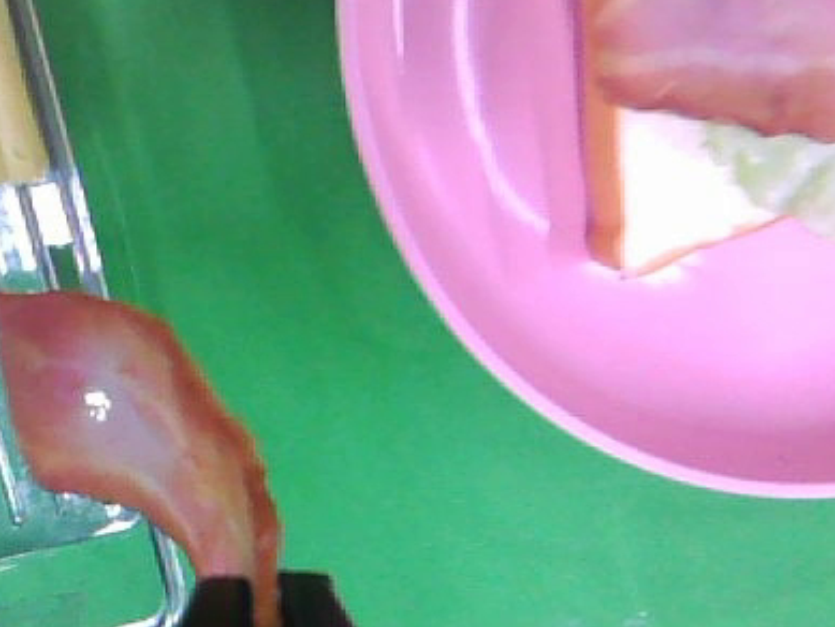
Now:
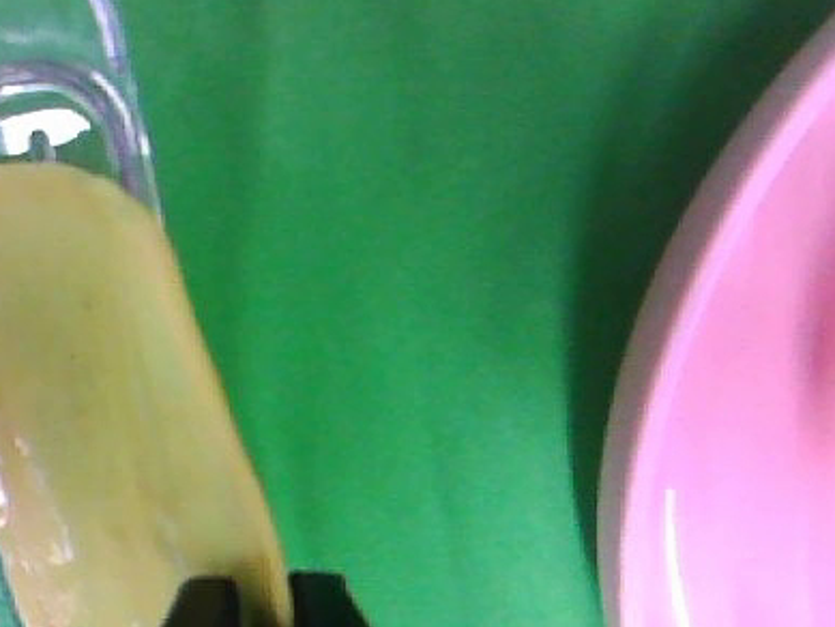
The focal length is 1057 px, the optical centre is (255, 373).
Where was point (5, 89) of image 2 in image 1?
out of view
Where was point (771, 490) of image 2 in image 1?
[499, 47]
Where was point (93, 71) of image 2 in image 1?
out of view
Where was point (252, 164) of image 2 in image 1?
out of view
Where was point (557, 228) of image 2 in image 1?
out of view
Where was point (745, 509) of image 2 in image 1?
[479, 63]
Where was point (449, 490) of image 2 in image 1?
[248, 64]
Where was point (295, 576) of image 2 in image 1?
on the gripper
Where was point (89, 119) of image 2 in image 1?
out of view
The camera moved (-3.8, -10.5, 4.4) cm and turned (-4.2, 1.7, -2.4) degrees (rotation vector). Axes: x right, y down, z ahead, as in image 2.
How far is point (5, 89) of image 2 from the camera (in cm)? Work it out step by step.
Match in image 1: out of view, so can't triangulate
Depth ~ 15.7 cm
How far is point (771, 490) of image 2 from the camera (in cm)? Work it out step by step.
Match in image 1: (499, 47)
Lens distortion: small
With the camera's turn undone = (499, 47) rotated by (4.2, -1.7, 2.4) degrees = (487, -27)
Parallax in y = -27 - 490 = -517 px
Pixels from centre = -27 - 373 = -400 px
Depth = (focal length * move down - pixels from centre * move ahead) / parallax = (1057 * (-10.5) - (-400) * 4.4) / (-517) = (-11098.5 - (-1760)) / (-517) = -9338.5 / (-517) = 18.1 cm
